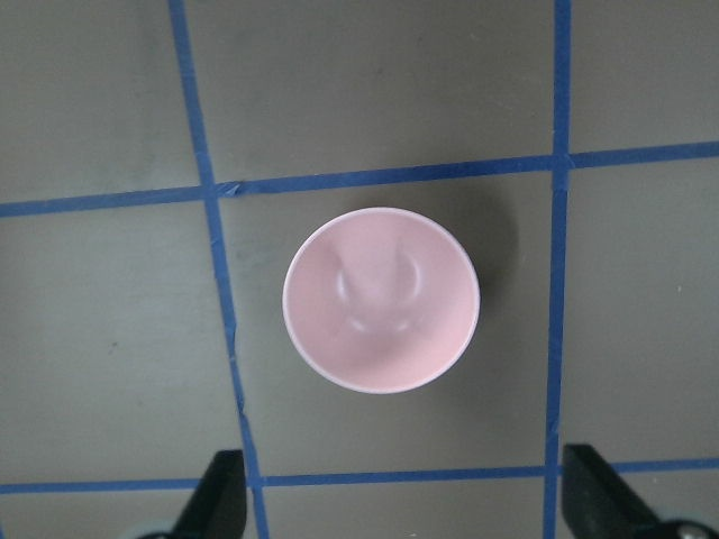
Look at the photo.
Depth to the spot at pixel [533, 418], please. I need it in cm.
Roughly 39.8 centimetres from the viewpoint.
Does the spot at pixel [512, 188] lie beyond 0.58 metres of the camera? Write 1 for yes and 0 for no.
0
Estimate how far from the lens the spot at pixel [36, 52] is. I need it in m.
It's 0.337 metres away.
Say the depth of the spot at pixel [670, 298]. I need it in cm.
The camera is 36.4 centimetres from the spot at pixel [670, 298].
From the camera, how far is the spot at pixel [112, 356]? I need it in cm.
About 40.2 centimetres from the camera.
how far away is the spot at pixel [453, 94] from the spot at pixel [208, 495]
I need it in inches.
Just about 11.2 inches.
